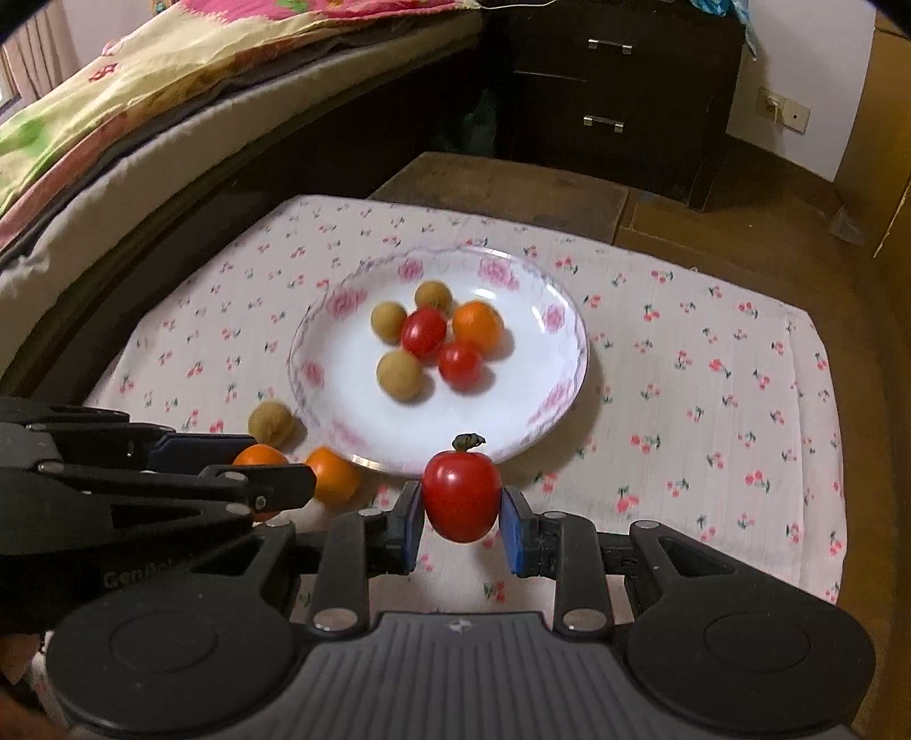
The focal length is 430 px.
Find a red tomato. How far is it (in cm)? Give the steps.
Location: (462, 496)
Edges: (442, 451), (483, 537)
Size in pixels = √((483 - 442)² + (537 - 451)²) = 95 px
Physical size ≈ 3.2 cm
Depth = focal length · physical size / size in pixels = 430 · 3.2 / 95 = 14.5 cm
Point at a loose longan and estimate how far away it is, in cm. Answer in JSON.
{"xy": [272, 423], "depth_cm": 24.6}
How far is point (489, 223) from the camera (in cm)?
38.1
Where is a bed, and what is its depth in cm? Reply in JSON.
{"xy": [147, 122], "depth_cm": 27.7}
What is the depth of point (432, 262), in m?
0.32
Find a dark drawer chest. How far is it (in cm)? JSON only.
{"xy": [615, 86], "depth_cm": 71.3}
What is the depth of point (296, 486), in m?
0.16
